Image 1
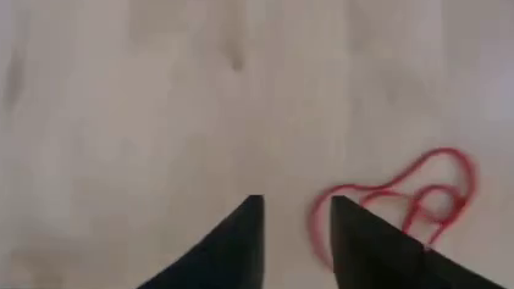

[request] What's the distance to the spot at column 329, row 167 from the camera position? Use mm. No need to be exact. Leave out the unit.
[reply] 170
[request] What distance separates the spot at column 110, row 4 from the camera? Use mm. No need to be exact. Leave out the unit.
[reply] 161
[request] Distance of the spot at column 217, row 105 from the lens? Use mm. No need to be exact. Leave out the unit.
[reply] 165
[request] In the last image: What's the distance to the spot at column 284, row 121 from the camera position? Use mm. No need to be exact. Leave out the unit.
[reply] 169
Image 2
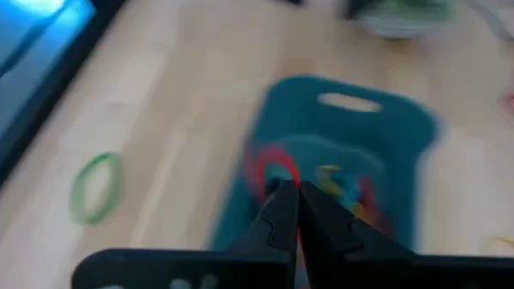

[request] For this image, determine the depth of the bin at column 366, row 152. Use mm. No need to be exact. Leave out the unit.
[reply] 276
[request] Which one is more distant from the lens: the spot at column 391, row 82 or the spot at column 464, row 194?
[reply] spot at column 391, row 82
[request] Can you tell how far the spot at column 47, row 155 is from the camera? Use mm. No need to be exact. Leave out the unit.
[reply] 298
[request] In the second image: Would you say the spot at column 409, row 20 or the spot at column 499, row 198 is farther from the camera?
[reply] spot at column 409, row 20
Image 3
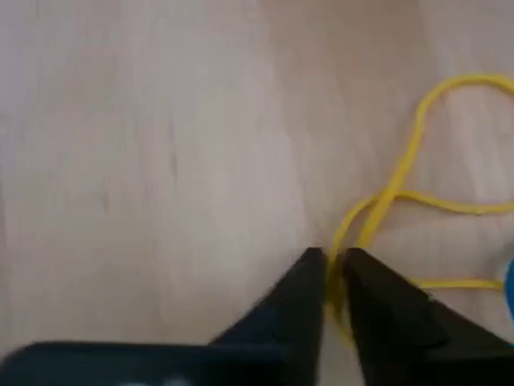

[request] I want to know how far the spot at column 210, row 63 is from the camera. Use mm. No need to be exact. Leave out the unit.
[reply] 112
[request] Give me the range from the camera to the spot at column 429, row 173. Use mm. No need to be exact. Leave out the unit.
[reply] 97
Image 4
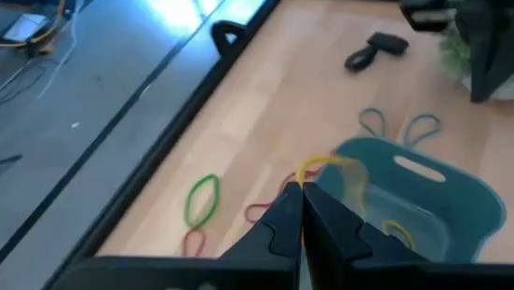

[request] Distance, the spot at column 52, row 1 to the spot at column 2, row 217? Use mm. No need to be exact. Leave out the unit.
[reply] 2382
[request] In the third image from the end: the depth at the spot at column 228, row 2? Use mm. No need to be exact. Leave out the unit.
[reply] 412
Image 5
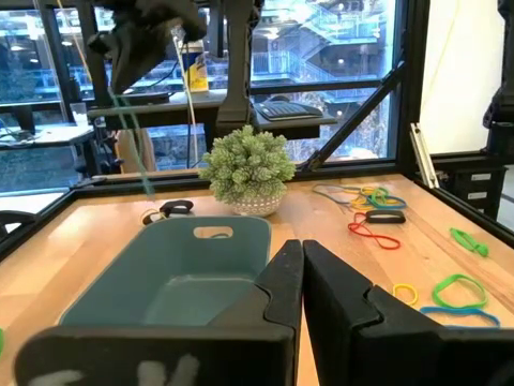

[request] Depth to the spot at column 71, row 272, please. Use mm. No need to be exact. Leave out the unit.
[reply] 470
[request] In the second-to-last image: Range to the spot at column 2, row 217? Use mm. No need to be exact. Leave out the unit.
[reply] 1635
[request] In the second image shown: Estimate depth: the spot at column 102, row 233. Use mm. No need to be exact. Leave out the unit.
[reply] 258
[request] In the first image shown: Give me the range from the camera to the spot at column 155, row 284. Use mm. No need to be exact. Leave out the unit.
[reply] 60
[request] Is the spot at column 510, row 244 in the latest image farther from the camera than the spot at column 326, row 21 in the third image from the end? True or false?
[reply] true
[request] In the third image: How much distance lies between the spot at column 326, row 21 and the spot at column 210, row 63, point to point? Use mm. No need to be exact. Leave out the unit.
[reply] 35
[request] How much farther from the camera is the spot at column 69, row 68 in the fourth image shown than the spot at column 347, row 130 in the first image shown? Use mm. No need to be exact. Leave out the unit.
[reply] 2146
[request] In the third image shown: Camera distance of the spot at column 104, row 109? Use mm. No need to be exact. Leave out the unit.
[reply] 115
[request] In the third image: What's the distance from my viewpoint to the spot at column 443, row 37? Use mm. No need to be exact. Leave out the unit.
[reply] 101
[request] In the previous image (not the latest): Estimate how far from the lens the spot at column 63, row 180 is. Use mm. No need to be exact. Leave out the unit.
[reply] 1666
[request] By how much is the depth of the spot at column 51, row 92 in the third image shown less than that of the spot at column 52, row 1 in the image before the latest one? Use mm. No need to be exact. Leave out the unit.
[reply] 2904
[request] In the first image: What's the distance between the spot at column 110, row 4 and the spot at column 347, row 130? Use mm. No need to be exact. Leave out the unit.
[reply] 113
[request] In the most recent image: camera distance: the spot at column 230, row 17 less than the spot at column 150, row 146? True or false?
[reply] true
